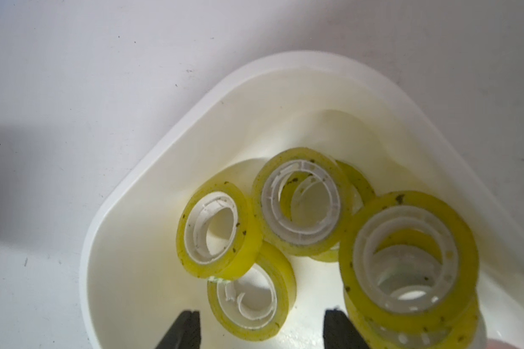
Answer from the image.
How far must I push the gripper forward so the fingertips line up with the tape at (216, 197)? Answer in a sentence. The tape at (216, 197) lies ahead of the gripper tips, along the gripper axis, by 7.6 cm.
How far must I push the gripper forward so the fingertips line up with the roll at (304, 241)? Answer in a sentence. The roll at (304, 241) lies ahead of the gripper tips, along the gripper axis, by 3.8 cm.
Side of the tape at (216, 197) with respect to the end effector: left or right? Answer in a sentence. With the gripper as reference, the tape at (216, 197) sits to the left.
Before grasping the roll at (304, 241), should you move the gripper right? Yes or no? Yes
